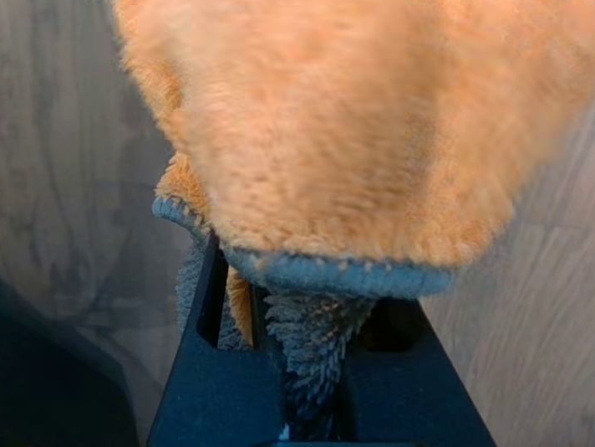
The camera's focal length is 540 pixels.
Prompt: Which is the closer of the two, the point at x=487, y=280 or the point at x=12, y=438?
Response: the point at x=12, y=438

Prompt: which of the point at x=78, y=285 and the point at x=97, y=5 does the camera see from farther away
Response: the point at x=78, y=285

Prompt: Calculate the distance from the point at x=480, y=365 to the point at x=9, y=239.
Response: about 467 millimeters

